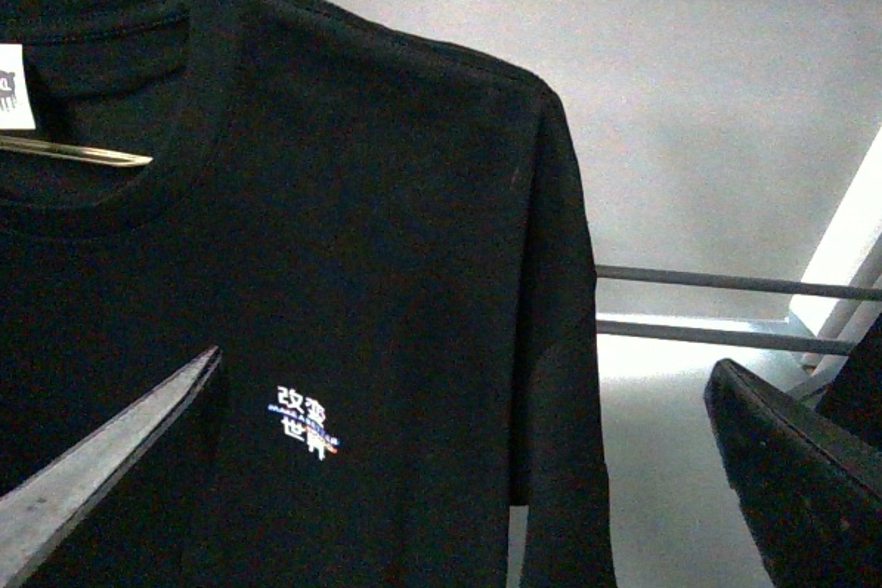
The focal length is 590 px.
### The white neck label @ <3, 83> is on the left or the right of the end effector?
left

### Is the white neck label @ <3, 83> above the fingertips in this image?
yes

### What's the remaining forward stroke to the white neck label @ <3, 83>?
around 0.168 m

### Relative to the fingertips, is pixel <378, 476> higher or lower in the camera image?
lower

